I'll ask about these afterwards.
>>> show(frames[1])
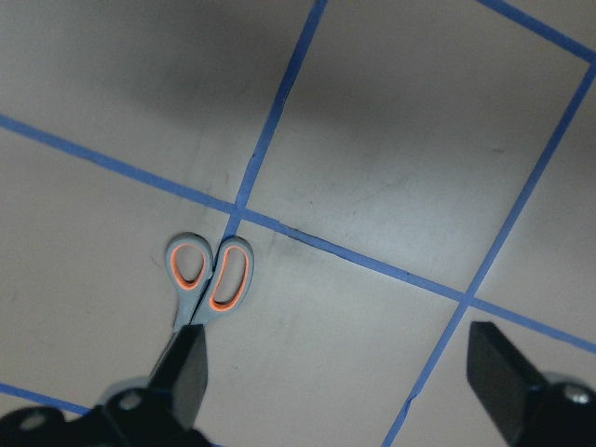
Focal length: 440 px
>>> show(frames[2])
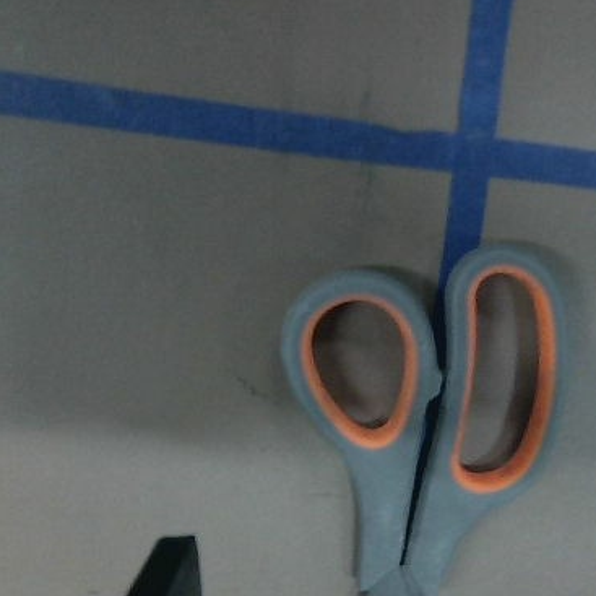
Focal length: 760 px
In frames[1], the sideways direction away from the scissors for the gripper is right.
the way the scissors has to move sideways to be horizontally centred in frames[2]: left.
